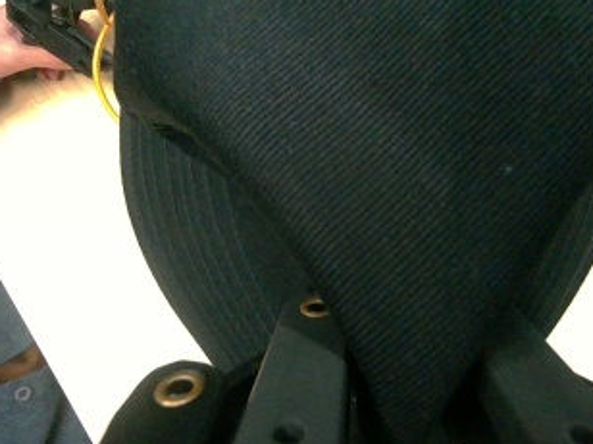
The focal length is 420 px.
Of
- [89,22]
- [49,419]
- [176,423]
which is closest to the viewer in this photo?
[176,423]

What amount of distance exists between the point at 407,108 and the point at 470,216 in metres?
0.019

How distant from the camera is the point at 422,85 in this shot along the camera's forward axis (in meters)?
0.062

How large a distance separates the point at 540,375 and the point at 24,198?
1.710 feet

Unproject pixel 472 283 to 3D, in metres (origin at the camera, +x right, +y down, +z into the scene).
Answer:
(0.027, 0.009, 0.061)

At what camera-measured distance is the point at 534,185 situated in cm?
5.8

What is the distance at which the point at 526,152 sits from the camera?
58mm

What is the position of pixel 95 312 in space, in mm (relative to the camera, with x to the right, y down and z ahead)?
(-191, 87, 418)

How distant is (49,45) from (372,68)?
0.488 meters

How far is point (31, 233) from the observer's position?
17.79 inches

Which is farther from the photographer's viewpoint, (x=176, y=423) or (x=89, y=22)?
(x=89, y=22)

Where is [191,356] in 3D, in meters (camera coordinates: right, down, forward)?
(-0.096, 0.125, 0.397)

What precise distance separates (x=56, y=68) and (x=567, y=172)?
54.4cm

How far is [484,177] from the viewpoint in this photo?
0.195ft

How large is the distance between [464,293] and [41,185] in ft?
1.665

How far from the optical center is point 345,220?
6.6 centimetres

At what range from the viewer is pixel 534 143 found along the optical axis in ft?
0.189

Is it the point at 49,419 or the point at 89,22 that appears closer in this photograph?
the point at 49,419

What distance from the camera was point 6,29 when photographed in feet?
1.500

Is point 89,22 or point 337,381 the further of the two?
point 89,22

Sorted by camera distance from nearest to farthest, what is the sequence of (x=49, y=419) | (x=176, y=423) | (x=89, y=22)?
(x=176, y=423) < (x=49, y=419) < (x=89, y=22)

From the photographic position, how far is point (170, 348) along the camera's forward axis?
0.400 meters

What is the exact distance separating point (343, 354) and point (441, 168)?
3.4 cm
